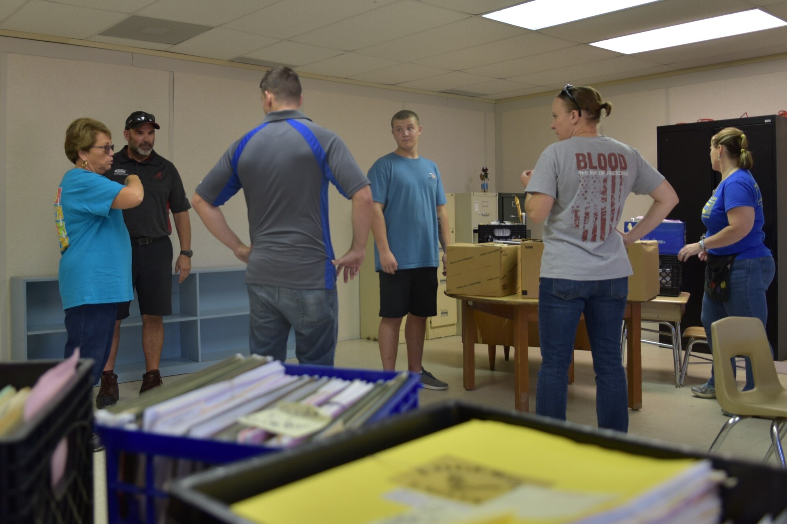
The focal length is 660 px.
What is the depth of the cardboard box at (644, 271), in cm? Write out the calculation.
Opposite edges: (642, 240), (643, 301)
Actual span ≈ 32.6 cm
Span in the image = √((643 - 642)² + (301 - 240)²) = 61 px
Depth = focal length × actual span / span in the image = 660 × 32.6 / 61 = 352.7 cm
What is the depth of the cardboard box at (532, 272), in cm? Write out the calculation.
Opposite edges: (532, 240), (526, 296)
Actual span ≈ 30.4 cm
Span in the image = √((532 - 526)² + (296 - 240)²) = 56 px
Depth = focal length × actual span / span in the image = 660 × 30.4 / 56 = 358.3 cm
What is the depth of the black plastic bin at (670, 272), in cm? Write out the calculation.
Opposite edges: (670, 254), (670, 296)
Actual span ≈ 26.4 cm
Span in the image = 296 - 254 = 42 px
Depth = focal length × actual span / span in the image = 660 × 26.4 / 42 = 414.9 cm
